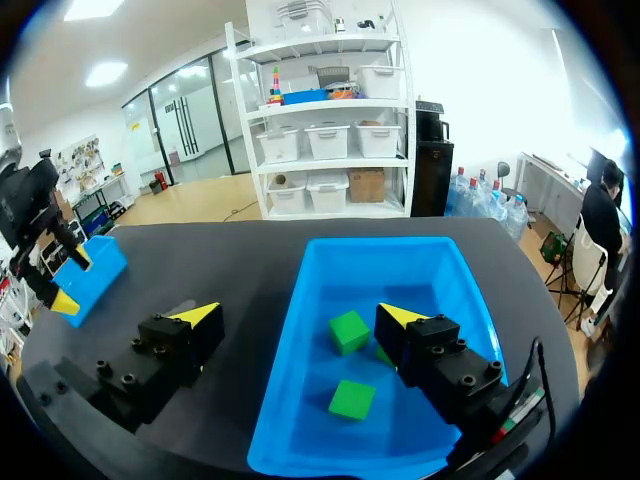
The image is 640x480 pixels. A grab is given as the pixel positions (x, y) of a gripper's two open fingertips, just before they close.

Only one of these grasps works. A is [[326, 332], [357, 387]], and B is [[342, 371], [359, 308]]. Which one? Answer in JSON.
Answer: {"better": "B", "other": "blocked"}

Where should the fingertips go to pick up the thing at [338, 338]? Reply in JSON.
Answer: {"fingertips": [[347, 306], [349, 372]]}

